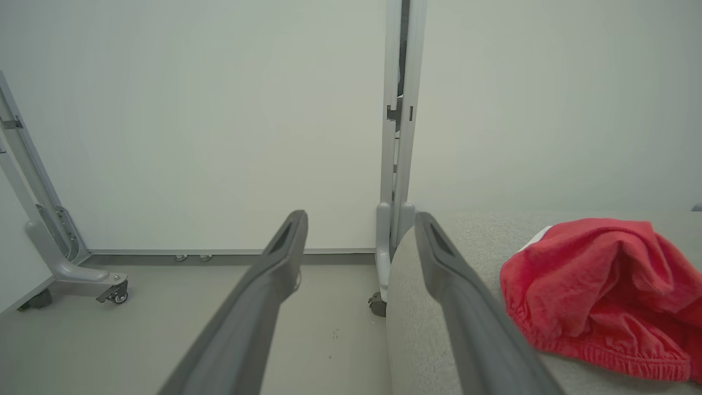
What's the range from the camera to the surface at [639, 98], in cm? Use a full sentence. The camera sees the surface at [639, 98] at a depth of 62.8 centimetres.
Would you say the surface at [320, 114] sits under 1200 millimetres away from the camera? Yes
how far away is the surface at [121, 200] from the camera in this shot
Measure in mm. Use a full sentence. In this image, the depth of the surface at [121, 200] is roughly 759 millimetres.
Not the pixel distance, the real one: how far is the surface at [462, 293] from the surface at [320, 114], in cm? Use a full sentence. From the surface at [462, 293] to the surface at [320, 114] it is 64.0 centimetres.
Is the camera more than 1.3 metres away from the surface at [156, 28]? No
